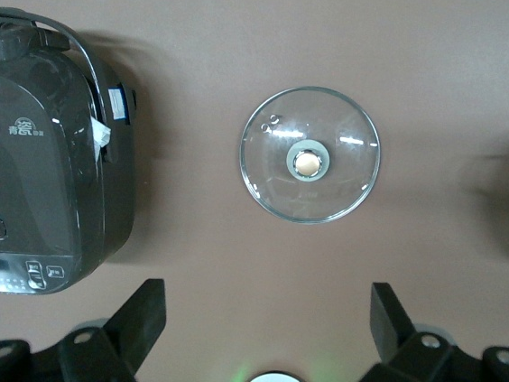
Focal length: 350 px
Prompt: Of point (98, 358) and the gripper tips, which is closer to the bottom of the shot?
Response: Point (98, 358).

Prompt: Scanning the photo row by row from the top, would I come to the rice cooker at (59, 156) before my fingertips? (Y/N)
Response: Y.

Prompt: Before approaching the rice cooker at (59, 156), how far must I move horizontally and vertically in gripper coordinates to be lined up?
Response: Left: 0.274 meters, then up: 0.054 meters.

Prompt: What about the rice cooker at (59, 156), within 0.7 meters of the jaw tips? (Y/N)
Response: Y.

